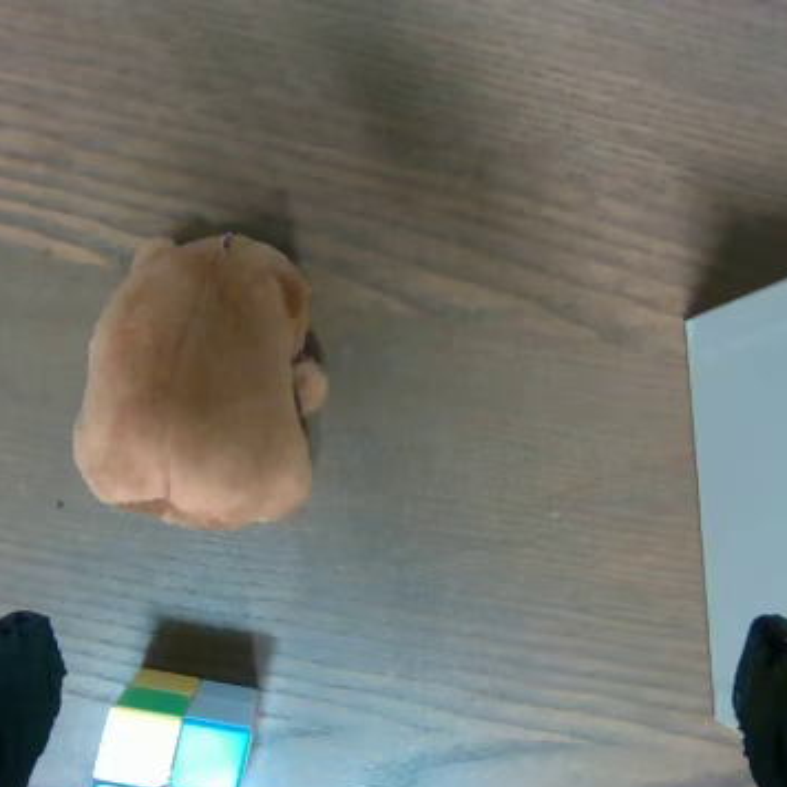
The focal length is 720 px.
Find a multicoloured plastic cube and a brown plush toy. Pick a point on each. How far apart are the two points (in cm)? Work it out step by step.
Multicoloured plastic cube: pixel (177, 732), depth ≈ 25.4 cm
Brown plush toy: pixel (208, 383), depth ≈ 23.3 cm
Gap across the image ≈ 12.5 cm
Depth gap = 25.4 − 23.3 = 2.1 cm
Distance = √(gap across the image² + depth gap²) = √(12.5² + 2.1²) = 12.7 cm
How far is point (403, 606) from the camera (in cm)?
31.5
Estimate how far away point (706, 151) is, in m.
0.358
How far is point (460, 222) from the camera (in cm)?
33.7
